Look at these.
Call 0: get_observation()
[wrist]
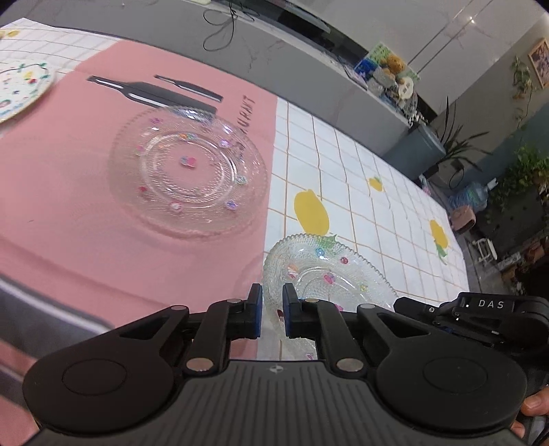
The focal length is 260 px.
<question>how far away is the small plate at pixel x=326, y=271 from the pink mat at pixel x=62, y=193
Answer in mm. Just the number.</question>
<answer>220</answer>
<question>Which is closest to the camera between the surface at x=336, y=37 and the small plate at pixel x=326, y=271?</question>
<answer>small plate at pixel x=326, y=271</answer>
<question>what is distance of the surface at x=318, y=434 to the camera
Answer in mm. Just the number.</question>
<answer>38</answer>
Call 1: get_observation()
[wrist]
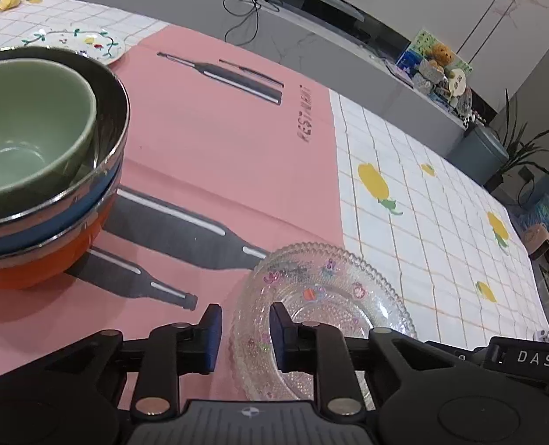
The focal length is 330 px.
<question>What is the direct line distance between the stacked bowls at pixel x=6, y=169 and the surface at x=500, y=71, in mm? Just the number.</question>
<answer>2056</answer>
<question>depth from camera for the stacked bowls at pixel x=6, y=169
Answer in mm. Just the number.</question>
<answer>128</answer>
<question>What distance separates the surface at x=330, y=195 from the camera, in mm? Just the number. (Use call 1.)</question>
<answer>320</answer>
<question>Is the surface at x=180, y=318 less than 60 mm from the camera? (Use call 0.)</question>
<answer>Nope</answer>
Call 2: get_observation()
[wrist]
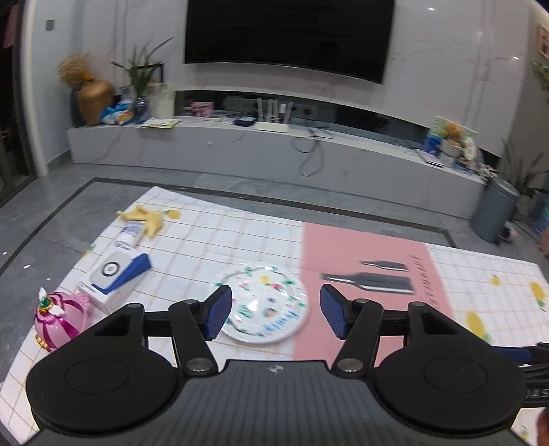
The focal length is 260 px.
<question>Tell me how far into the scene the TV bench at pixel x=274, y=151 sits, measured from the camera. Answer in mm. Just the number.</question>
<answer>1358</answer>
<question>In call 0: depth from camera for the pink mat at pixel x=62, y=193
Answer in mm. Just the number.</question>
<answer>144</answer>
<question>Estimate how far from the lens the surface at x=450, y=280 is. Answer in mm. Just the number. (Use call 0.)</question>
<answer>404</answer>
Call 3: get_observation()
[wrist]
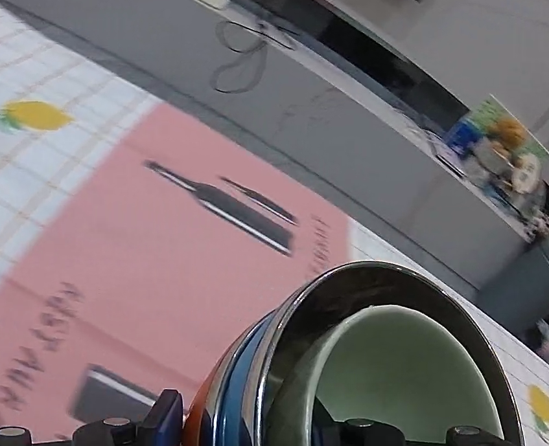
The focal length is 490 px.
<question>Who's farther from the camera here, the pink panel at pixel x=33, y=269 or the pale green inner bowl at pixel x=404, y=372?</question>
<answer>pink panel</answer>
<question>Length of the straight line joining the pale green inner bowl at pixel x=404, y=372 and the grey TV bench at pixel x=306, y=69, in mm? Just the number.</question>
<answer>1363</answer>
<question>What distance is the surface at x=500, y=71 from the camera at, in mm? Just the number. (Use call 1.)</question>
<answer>1361</answer>
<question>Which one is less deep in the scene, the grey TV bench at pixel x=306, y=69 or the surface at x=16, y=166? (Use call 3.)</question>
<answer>surface at x=16, y=166</answer>
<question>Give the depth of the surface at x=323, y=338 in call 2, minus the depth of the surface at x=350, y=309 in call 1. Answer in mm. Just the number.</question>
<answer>110</answer>
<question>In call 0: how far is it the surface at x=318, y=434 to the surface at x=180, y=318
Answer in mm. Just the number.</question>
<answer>64</answer>
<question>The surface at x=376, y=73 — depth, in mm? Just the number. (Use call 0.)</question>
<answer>1191</answer>
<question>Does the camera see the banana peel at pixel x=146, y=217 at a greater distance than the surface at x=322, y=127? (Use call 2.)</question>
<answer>Nope</answer>
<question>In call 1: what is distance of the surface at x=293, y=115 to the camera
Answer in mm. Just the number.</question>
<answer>389</answer>
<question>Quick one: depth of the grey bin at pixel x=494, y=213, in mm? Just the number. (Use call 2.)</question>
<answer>1146</answer>
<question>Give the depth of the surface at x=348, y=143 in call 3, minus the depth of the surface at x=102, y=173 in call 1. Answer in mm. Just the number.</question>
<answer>1423</answer>
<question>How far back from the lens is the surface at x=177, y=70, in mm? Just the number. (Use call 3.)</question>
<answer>1470</answer>
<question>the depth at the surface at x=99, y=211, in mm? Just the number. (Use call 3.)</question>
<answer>387</answer>
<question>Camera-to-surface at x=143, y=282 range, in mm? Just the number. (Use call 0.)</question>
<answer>153</answer>
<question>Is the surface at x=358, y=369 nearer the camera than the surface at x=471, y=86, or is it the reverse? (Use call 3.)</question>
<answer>surface at x=358, y=369</answer>
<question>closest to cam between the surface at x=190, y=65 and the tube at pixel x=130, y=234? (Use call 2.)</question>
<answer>tube at pixel x=130, y=234</answer>
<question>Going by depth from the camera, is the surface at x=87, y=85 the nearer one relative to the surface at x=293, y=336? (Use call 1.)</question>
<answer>Nope</answer>
